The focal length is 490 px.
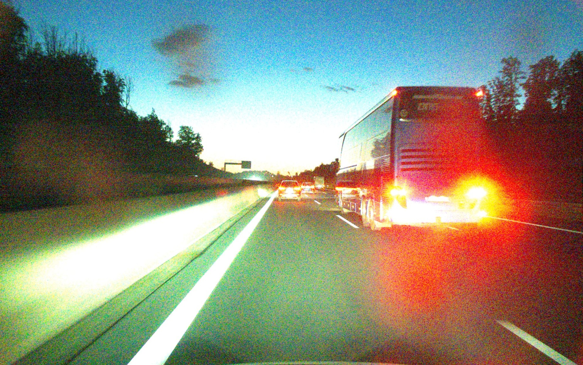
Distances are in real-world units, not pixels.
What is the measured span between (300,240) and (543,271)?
5.81 meters

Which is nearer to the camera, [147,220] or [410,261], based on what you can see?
[147,220]

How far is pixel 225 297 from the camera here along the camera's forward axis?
21.2 feet

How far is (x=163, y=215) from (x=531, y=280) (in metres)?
6.85

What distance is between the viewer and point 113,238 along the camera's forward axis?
6.97m

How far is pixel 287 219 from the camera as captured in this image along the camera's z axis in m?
19.0

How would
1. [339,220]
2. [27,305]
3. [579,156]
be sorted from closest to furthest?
[27,305] → [339,220] → [579,156]

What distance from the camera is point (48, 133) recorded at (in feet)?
222

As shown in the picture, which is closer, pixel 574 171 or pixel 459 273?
pixel 459 273

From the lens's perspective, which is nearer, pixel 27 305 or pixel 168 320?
pixel 27 305

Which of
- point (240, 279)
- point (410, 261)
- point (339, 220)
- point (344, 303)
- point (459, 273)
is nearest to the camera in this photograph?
point (344, 303)

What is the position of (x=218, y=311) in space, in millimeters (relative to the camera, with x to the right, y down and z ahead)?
(-907, 1463, 5696)

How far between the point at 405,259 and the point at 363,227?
6.55 m

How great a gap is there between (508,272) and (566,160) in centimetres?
7232

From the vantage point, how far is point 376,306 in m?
6.07

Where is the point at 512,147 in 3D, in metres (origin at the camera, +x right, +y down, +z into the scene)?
(34.40, -4.93, 78.11)

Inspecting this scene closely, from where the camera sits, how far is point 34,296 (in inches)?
185

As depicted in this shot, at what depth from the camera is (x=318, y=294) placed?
6.64m

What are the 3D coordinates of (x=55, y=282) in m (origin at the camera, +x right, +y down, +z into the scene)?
(-2.54, 1.03, 5.17)

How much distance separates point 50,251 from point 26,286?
1.95 feet

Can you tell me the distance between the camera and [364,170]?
17636 millimetres

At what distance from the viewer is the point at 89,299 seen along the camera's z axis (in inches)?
224

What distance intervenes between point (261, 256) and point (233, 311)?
4.03 meters
